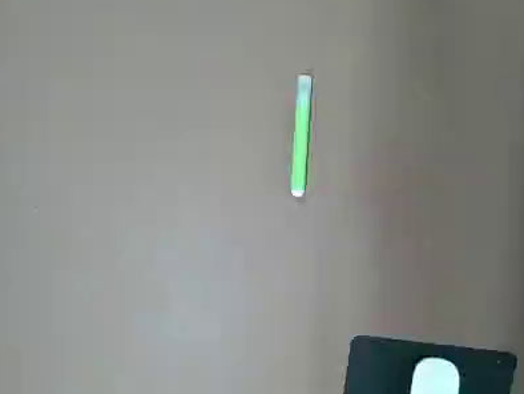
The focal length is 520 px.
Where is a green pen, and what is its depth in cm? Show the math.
Position in the image: (303, 81)
Edge pixels: (297, 197), (306, 75)
Size in pixels = √((306 - 297)² + (197 - 75)²) = 122 px
True size ≈ 13.6 cm
Distance from the camera = focal length · true size / size in pixels = 520 · 13.6 / 122 = 58.0 cm
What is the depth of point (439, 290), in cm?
62.2
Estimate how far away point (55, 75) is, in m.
0.573
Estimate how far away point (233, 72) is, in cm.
57.4
